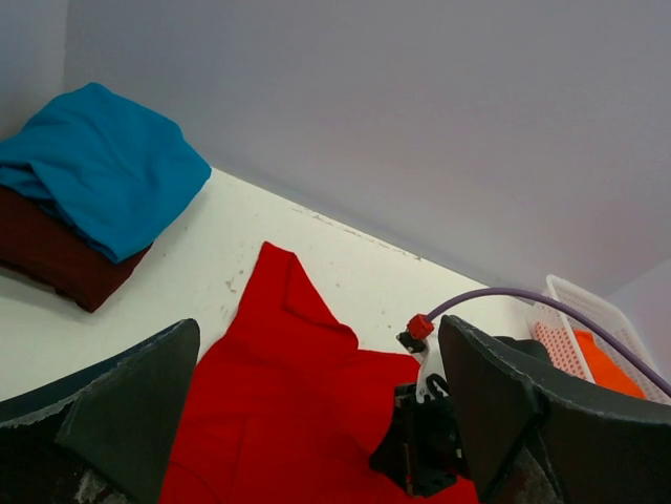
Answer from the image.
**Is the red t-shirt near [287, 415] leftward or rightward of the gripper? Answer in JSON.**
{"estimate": "left"}

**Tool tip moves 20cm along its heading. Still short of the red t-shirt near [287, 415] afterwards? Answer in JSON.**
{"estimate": false}

